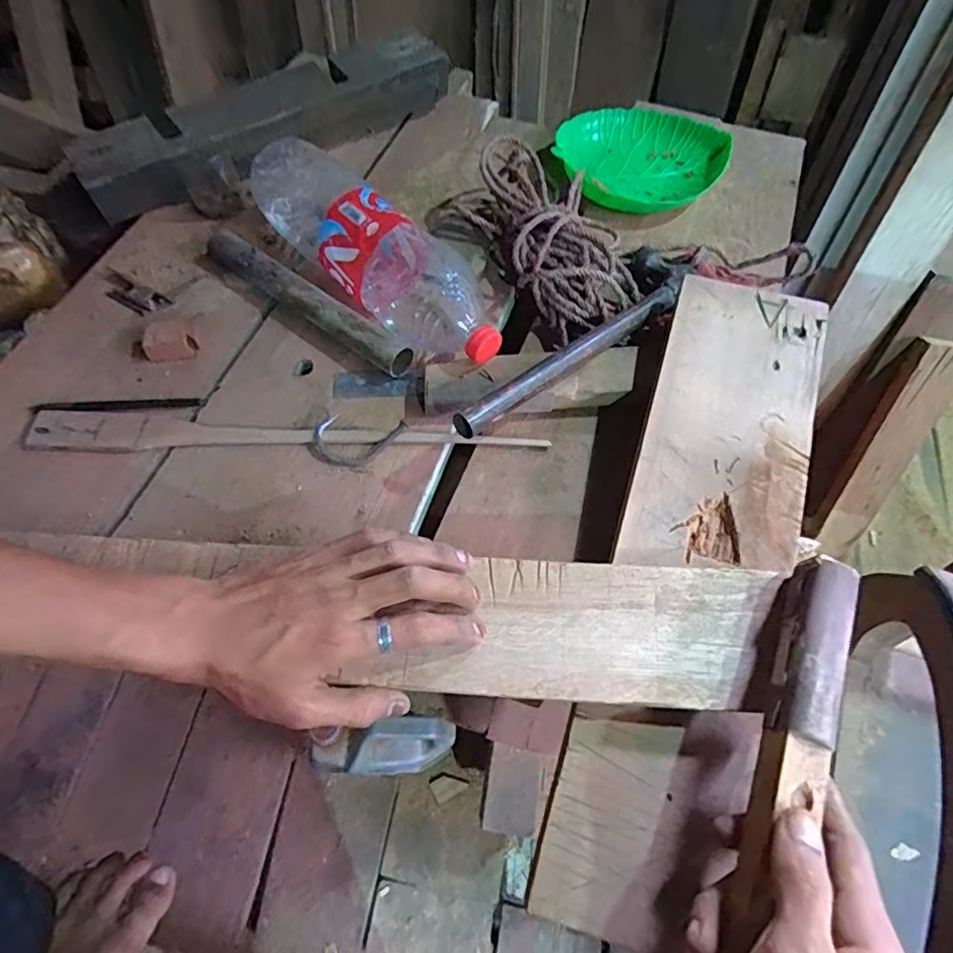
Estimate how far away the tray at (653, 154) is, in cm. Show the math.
Edges: (551, 144), (723, 173)
Physical size ≈ 20.5 cm
Size in the image = √((723 - 551)² + (173 - 144)²) = 174 px
Focal length ≈ 550 px
Distance from the camera = focal length · physical size / size in the image = 550 · 20.5 / 174 = 64.8 cm
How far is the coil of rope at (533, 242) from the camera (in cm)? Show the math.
Edges: (481, 153), (640, 300)
Physical size ≈ 21.7 cm
Size in the image = √((640 - 481)² + (300 - 153)²) = 217 px
Distance from the camera = focal length · physical size / size in the image = 550 · 21.7 / 217 = 55.0 cm
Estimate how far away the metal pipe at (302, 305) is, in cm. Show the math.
Edges: (208, 238), (408, 368)
Physical size ≈ 22.6 cm
Size in the image = √((408 - 208)² + (368 - 238)²) = 239 px
Distance from the camera = focal length · physical size / size in the image = 550 · 22.6 / 239 = 52.0 cm
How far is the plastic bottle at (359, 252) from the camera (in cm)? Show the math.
Edges: (258, 154), (497, 353)
Physical size ≈ 29.1 cm
Size in the image = √((497 - 258)² + (353 - 154)²) = 311 px
Distance from the camera = focal length · physical size / size in the image = 550 · 29.1 / 311 = 51.5 cm
